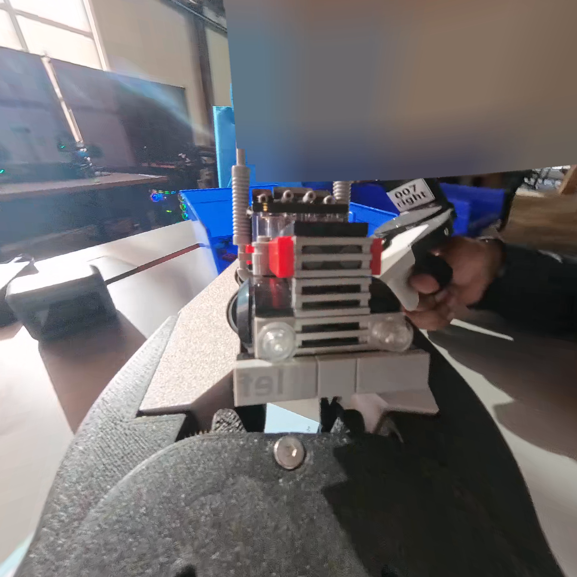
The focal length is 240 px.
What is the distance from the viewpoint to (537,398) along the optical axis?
214 millimetres

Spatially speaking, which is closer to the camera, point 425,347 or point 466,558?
point 466,558

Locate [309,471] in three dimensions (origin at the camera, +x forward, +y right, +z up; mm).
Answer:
(47, 4, -36)

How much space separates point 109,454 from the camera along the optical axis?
0.054m

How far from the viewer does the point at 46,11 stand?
8.494 feet

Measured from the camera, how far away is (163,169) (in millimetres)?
3279

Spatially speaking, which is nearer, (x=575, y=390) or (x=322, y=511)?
(x=322, y=511)

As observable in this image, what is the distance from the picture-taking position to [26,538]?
0.129 m

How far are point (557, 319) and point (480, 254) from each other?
14.1cm

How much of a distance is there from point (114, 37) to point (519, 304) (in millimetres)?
4961

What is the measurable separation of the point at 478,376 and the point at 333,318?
0.840ft

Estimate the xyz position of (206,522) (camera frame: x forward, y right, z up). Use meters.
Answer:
(0.041, -0.014, -0.040)

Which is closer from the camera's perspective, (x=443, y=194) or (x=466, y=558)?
(x=466, y=558)

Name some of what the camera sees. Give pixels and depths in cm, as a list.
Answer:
- small lego truck (331, 259): 5.9 cm

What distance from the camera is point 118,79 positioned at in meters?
3.156

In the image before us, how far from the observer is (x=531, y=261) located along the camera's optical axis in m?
0.258

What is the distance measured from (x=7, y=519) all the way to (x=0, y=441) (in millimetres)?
61

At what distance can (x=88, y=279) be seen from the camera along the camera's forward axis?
0.258 m
